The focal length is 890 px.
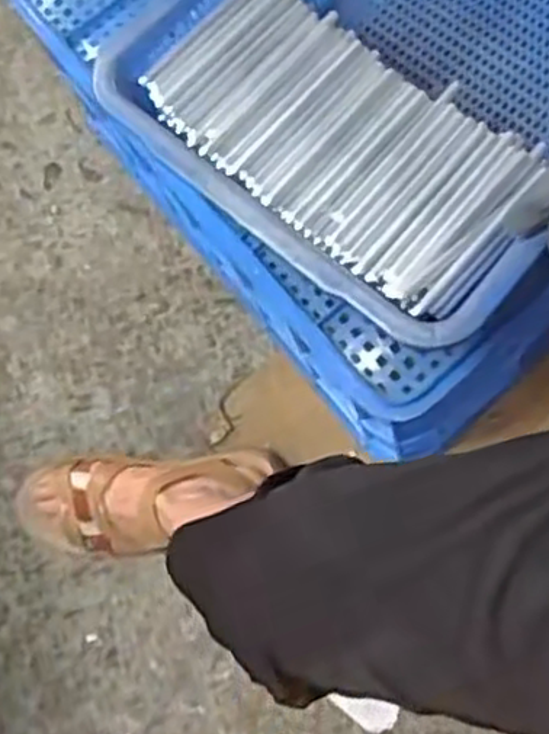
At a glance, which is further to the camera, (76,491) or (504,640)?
(76,491)

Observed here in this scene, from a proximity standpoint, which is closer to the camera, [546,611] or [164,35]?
[546,611]

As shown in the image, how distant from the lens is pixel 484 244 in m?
0.60

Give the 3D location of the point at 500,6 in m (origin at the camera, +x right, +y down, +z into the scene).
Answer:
(0.207, -0.330, 0.769)

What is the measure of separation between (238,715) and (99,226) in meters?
0.54

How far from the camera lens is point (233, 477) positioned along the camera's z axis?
0.86m

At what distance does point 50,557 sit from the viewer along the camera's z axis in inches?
38.05

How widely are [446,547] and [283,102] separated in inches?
14.85

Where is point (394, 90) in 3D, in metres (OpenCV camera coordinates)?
(0.091, -0.211, 0.657)

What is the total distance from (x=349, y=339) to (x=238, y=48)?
0.809ft

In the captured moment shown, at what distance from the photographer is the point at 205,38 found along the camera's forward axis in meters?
0.68

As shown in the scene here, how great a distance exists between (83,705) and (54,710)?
0.090ft

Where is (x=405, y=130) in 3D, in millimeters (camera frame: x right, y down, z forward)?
(98, -178, 650)

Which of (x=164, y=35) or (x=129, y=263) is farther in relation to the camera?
(x=129, y=263)

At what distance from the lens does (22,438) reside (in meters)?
1.00

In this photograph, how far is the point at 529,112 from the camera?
744mm

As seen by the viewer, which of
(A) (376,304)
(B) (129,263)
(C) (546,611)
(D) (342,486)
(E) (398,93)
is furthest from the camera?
(B) (129,263)

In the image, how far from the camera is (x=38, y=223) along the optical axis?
1.06 m

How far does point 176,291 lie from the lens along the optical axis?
102.0 cm

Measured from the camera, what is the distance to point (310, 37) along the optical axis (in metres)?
0.68

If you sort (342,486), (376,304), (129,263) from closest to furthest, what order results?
1. (342,486)
2. (376,304)
3. (129,263)

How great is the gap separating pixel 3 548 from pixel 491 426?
510 millimetres

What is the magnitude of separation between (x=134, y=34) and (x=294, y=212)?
0.633 ft
